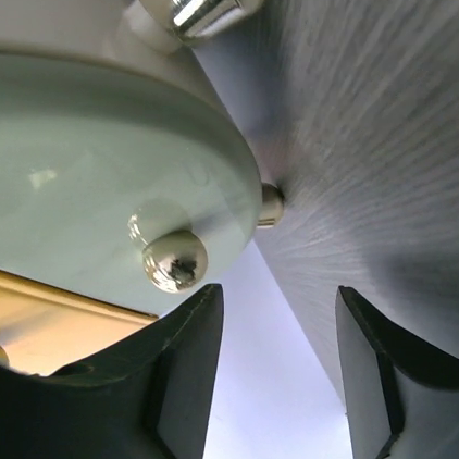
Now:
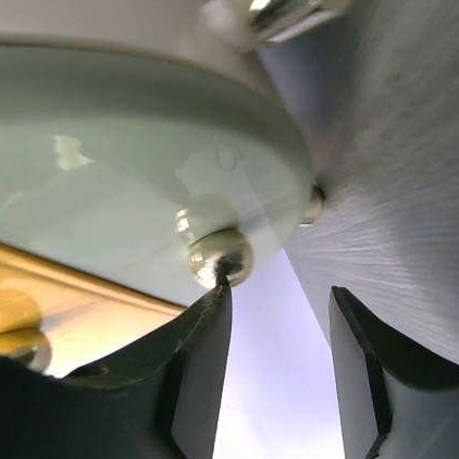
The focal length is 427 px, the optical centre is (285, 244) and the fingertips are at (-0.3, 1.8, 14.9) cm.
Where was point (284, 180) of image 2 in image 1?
[232, 181]
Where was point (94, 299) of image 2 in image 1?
[48, 308]
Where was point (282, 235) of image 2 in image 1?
[238, 236]
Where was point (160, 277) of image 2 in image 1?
[115, 283]
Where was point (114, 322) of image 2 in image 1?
[73, 331]
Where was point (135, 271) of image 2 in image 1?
[87, 278]
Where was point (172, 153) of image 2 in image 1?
[118, 156]
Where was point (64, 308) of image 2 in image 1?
[19, 318]
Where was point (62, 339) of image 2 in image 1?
[21, 352]
